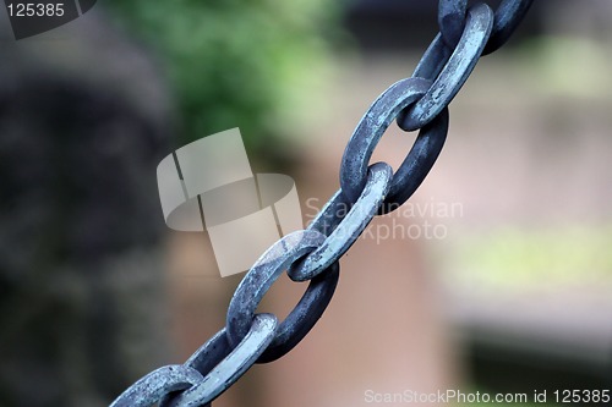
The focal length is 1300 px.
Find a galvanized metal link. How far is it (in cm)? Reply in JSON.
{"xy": [373, 136], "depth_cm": 47.6}
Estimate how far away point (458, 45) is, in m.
0.481
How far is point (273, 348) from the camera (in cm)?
47.3
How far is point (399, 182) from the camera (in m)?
0.481
